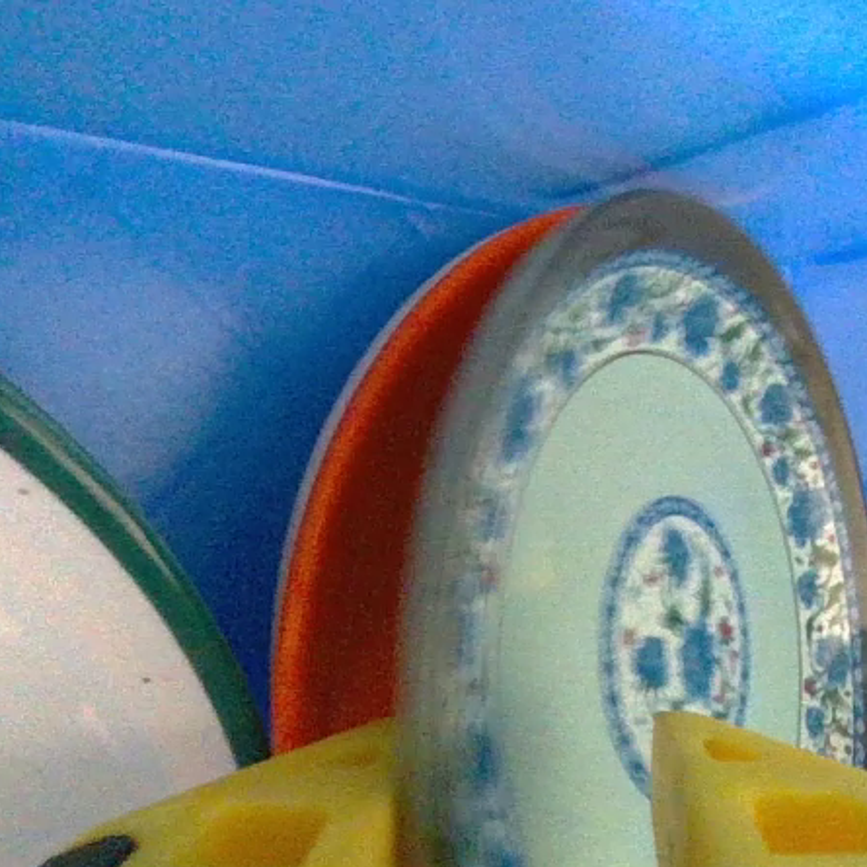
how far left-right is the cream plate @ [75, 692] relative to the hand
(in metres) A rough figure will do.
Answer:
0.05 to the left
